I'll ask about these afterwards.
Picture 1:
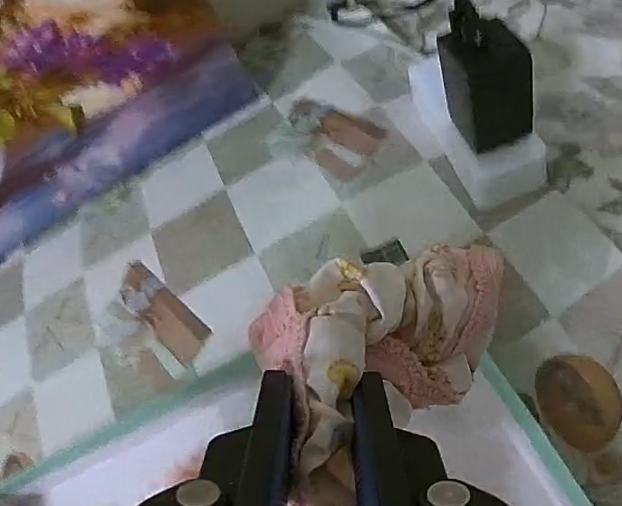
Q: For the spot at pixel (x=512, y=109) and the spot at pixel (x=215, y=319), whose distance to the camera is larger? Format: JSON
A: {"answer": "spot at pixel (x=215, y=319)"}
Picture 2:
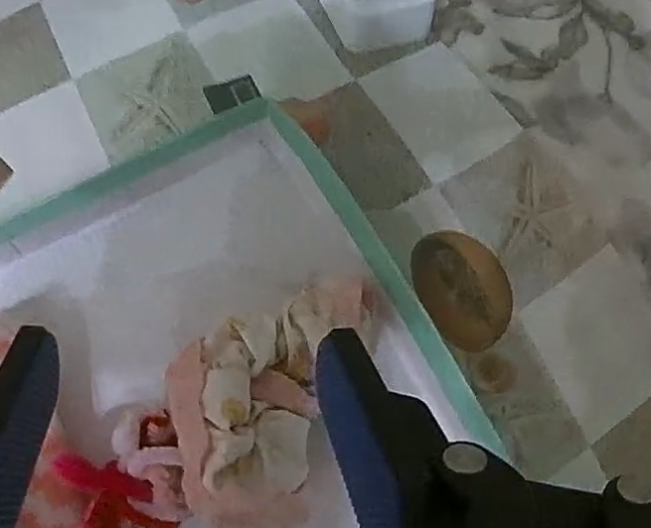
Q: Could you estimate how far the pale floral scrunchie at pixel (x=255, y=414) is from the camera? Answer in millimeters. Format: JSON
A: {"answer_mm": 195}
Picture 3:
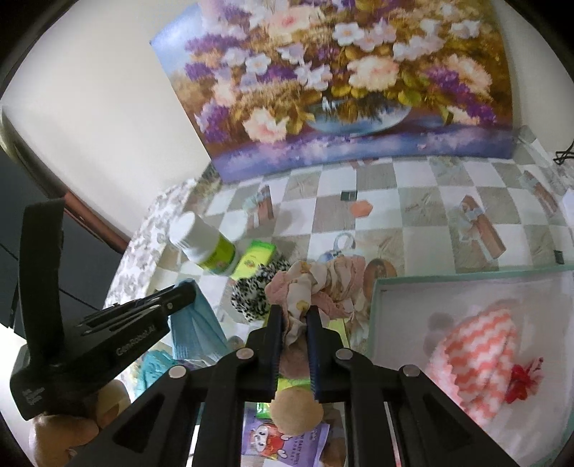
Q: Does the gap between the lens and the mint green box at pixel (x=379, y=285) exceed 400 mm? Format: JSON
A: {"answer": false}
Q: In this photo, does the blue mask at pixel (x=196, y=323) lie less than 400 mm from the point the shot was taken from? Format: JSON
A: {"answer": true}
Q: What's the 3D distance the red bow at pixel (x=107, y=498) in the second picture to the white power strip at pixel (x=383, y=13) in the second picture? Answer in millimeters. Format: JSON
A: {"answer_mm": 240}
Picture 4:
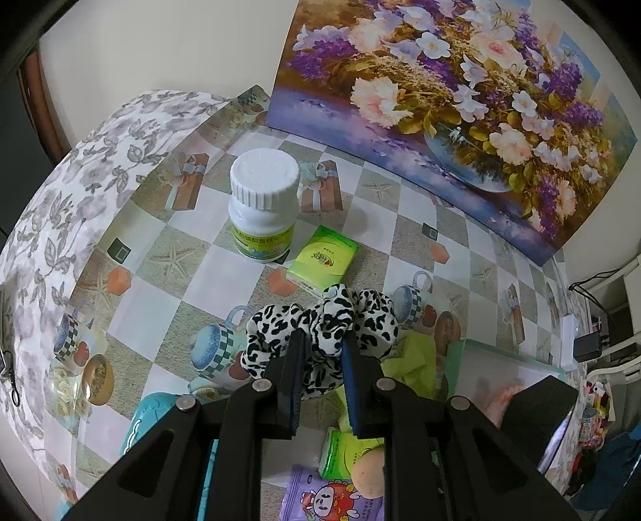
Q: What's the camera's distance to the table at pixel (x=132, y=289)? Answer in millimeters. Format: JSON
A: {"answer_mm": 194}
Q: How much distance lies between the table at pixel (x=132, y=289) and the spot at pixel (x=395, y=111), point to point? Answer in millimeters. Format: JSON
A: {"answer_mm": 382}
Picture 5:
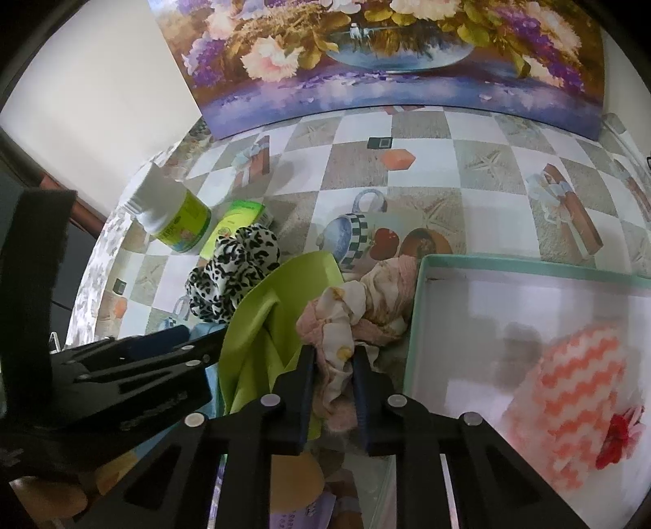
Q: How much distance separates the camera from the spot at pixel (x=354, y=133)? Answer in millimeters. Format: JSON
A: {"answer_mm": 233}
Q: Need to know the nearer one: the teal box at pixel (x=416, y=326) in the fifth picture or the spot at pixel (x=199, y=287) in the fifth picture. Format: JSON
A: {"answer": "teal box at pixel (x=416, y=326) in the fifth picture"}
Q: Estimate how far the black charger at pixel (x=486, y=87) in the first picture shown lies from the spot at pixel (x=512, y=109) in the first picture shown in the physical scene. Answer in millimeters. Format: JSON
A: {"answer_mm": 27}
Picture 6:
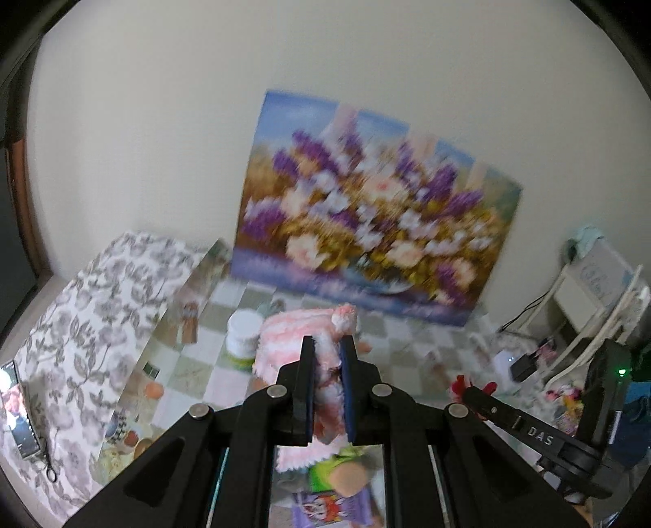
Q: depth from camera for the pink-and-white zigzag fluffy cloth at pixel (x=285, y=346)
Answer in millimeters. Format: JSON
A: {"answer_mm": 129}
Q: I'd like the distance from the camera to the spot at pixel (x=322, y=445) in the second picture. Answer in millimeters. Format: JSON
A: {"answer_mm": 225}
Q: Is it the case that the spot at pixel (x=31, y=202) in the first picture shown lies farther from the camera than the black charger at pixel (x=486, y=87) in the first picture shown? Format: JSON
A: {"answer": true}
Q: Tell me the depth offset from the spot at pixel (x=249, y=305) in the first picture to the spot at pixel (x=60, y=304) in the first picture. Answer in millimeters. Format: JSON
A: {"answer_mm": 52}
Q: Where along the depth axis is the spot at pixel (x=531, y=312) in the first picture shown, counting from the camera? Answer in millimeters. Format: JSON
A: {"answer_mm": 276}
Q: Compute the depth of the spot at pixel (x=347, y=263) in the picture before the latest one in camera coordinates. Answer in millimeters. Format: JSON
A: {"answer_mm": 179}
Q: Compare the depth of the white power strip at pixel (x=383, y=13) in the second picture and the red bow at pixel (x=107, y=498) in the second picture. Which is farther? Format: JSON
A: {"answer": "white power strip"}
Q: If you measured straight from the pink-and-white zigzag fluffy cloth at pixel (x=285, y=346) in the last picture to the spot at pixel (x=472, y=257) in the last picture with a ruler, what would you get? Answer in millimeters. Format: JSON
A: {"answer_mm": 526}
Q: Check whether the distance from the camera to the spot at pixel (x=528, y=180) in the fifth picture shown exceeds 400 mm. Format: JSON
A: {"answer": false}
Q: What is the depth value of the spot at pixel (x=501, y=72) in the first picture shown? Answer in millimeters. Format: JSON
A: {"answer_mm": 255}
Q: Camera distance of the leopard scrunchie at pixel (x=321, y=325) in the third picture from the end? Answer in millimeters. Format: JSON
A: {"answer_mm": 115}
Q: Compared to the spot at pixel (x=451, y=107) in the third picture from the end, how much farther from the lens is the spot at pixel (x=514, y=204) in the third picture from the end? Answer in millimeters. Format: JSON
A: {"answer_mm": 64}
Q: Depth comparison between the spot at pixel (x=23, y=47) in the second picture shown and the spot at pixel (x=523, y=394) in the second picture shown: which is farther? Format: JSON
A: {"answer": "spot at pixel (x=23, y=47) in the second picture shown"}
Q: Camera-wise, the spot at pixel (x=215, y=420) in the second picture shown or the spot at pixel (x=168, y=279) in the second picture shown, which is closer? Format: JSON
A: {"answer": "spot at pixel (x=215, y=420) in the second picture shown"}
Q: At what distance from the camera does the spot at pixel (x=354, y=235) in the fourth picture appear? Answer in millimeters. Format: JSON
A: {"answer_mm": 277}
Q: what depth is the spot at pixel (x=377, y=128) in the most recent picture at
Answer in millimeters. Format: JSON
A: {"answer_mm": 396}
